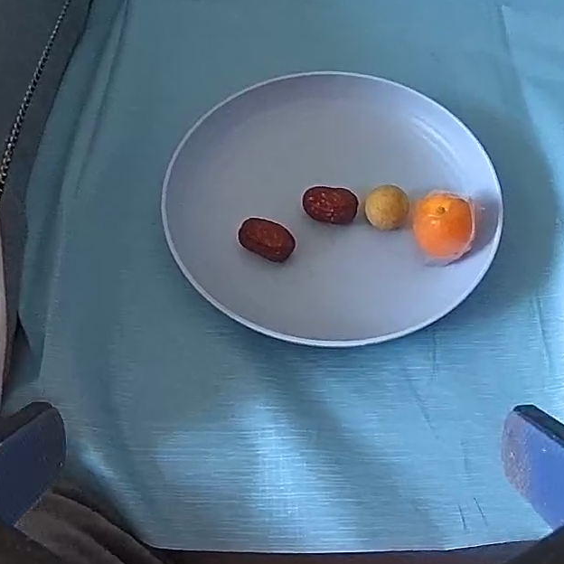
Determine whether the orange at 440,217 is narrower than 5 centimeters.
yes
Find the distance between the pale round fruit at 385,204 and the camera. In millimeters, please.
385 millimeters
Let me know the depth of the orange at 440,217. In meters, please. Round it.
0.36 meters
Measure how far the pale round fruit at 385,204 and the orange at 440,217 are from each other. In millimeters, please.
36 millimeters
